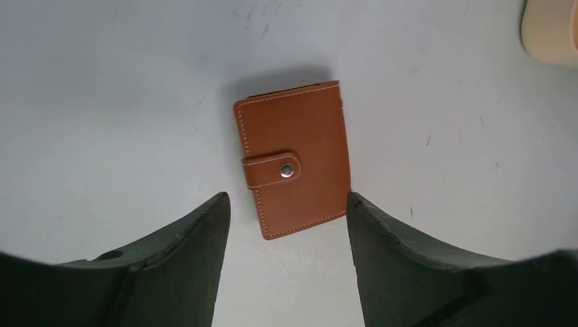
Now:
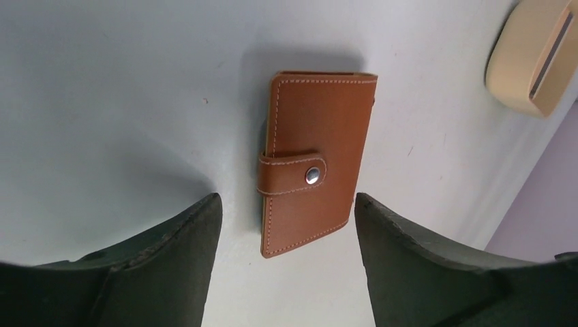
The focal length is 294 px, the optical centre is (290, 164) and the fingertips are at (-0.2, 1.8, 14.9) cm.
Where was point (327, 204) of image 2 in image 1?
[317, 194]
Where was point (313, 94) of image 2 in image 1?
[273, 108]
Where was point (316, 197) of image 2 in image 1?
[301, 189]
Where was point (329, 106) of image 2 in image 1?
[290, 114]
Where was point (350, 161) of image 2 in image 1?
[331, 156]
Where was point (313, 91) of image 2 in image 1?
[271, 106]
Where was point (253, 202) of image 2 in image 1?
[253, 197]
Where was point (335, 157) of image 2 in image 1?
[309, 153]
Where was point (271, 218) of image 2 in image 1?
[261, 206]
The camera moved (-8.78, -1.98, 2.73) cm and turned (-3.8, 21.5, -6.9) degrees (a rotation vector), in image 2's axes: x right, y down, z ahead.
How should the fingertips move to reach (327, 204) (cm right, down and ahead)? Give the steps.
Same point in image 1: (317, 194)
Lens distortion: small
With the camera's turn undone = (317, 194) rotated by (3.8, -21.5, 6.9) degrees = (202, 171)
Parallax in x = 202 − 327 = -125 px
Pixels from centre = 202 − 290 = -88 px
Depth = (focal length × move right − pixels from centre × move ahead) ÷ parallax = (294 × (-8.78) − (-88) × 2.73) ÷ (-125) = (-2581.32 − (-240.24)) ÷ (-125) = -2341.08 ÷ (-125) = 18.7 cm
Right of the camera = (x − centre x) × depth ÷ focal length = (327 − 290) × 18.7 ÷ 294 = 2.4 cm
Down from the camera = (y − centre y) × depth ÷ focal length = (204 − 164) × 18.7 ÷ 294 = 2.5 cm
From the fingertips = (right, down, depth) − fingertips = (2.4, 2.5, 18.7) − (-0.2, 1.8, 14.9) = (2.6, 0.7, 3.8) cm
Between the fingers? no
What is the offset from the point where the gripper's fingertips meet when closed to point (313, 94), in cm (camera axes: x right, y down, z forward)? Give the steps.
Same point in image 1: (273, 108)
Lens distortion: small
With the camera's turn undone = (273, 108) rotated by (3.8, -21.5, 6.9) degrees = (162, 72)
Parallax in x = 162 − 313 = -151 px
Pixels from centre = 162 − 290 = -128 px
Depth = (focal length × move right − pixels from centre × move ahead) ÷ parallax = (294 × (-8.78) − (-128) × 2.73) ÷ (-151) = (-2581.32 − (-349.44)) ÷ (-151) = -2231.88 ÷ (-151) = 14.8 cm
Right of the camera = (x − centre x) × depth ÷ focal length = (313 − 290) × 14.8 ÷ 294 = 1.2 cm
Down from the camera = (y − centre y) × depth ÷ focal length = (94 − 164) × 14.8 ÷ 294 = -3.5 cm
From the fingertips = (right, down, depth) − fingertips = (1.2, -3.5, 14.8) − (-0.2, 1.8, 14.9) = (1.4, -5.3, -0.1) cm
Between the fingers? no
